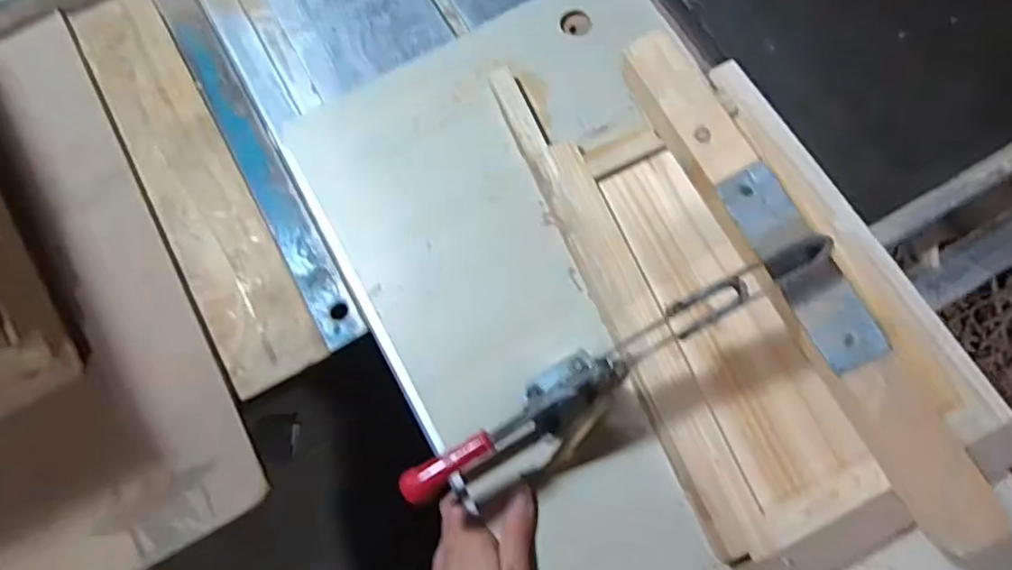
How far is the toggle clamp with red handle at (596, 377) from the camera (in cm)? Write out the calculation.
Edges: (427, 503), (793, 244)
Real span ≈ 34.8 cm
Span in pixels = √((793 − 427)² + (503 − 244)²) = 448 px
Focal length ≈ 610 px
Depth = focal length × real span ÷ span in pixels = 610 × 34.8 ÷ 448 = 47.4 cm
